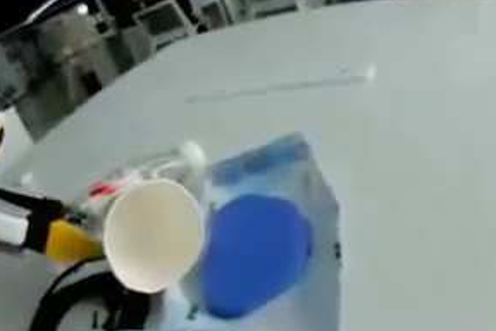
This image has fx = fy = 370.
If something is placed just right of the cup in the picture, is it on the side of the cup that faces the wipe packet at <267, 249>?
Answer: yes
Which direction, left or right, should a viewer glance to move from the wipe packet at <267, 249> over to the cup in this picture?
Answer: left
